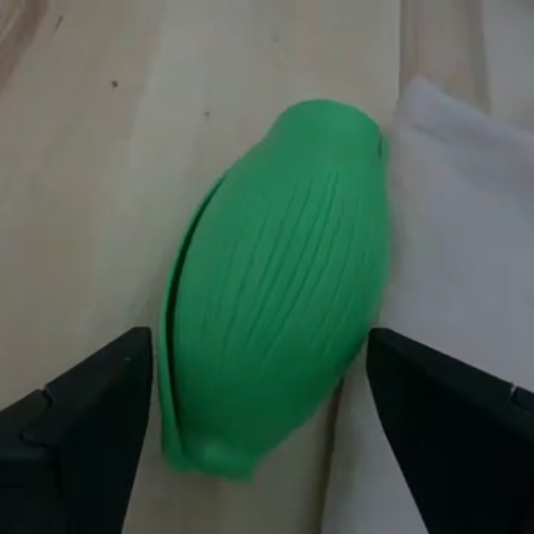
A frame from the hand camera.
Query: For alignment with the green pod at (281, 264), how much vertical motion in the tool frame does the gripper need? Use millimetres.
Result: Offset is 24 mm up.
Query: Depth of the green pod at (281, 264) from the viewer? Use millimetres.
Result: Estimated at 95 mm.
